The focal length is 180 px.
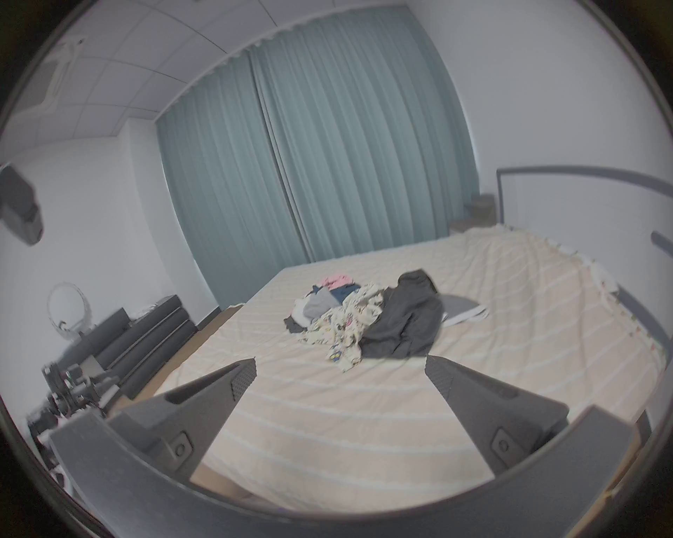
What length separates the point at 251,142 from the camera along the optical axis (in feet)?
4.717

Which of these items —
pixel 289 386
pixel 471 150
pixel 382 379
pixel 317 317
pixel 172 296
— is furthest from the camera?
pixel 172 296

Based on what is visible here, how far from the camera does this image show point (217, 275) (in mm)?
2120

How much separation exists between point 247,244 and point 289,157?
3.387 ft

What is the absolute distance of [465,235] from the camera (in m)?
1.130

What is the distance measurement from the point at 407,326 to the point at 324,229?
136.8 cm

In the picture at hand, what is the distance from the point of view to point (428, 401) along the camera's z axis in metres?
0.333

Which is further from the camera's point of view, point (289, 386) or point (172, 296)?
point (172, 296)

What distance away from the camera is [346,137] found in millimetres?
1341

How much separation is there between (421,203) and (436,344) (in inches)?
53.93

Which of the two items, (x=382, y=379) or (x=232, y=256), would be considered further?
(x=232, y=256)

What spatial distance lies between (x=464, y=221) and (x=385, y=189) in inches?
31.12

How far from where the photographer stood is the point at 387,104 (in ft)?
3.839

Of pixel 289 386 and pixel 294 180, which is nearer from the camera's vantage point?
pixel 289 386

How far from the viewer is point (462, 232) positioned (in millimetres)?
1288

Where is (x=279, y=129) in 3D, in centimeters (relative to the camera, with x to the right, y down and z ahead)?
(-51.7, -128.3, 136.4)

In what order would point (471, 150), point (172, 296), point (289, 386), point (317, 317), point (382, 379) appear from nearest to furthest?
point (382, 379)
point (289, 386)
point (317, 317)
point (471, 150)
point (172, 296)

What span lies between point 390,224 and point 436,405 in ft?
4.875

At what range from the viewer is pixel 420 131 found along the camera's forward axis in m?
1.226

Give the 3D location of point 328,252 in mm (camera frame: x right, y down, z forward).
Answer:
(-77, -171, 1779)

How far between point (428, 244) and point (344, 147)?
1064 millimetres

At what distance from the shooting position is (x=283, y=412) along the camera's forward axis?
16.04 inches

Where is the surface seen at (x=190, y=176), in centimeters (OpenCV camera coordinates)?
(-171.9, -110.2, 163.3)
